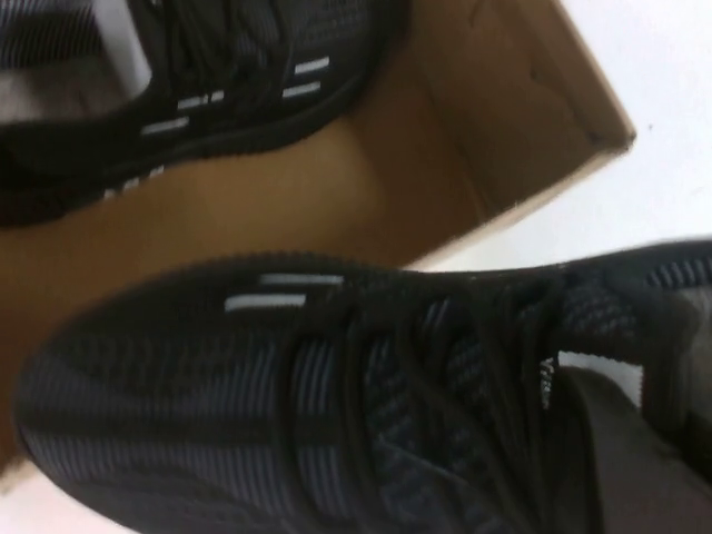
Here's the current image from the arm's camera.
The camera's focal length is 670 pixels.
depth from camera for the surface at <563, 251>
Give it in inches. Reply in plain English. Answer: Looks like 17.0 inches.
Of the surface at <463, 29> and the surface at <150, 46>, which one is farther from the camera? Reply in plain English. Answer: The more distant is the surface at <463, 29>.
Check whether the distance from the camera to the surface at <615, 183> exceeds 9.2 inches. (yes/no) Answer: yes
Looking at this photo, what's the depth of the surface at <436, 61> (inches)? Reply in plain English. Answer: The depth is 15.7 inches.
